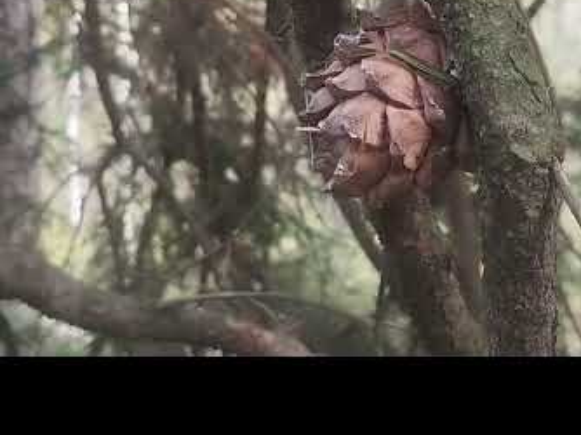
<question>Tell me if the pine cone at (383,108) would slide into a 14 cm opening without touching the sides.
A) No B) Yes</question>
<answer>B</answer>
